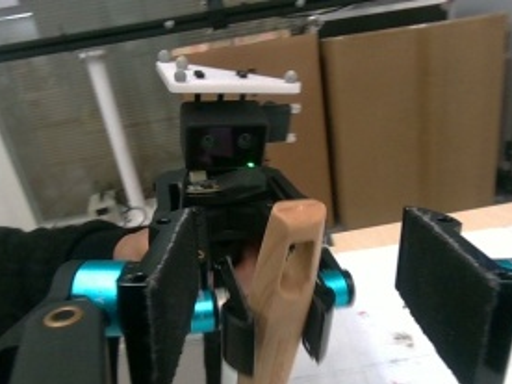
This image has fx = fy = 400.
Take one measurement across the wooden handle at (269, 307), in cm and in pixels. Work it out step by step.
Real size: about 1.9 cm
Edge pixels: (249, 302), (304, 317)
Size in pixels = sqrt((304 - 249)^2 + (317 - 302)^2) = 57 px
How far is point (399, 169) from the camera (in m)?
1.79
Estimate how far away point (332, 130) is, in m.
1.72
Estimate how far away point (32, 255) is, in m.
0.31
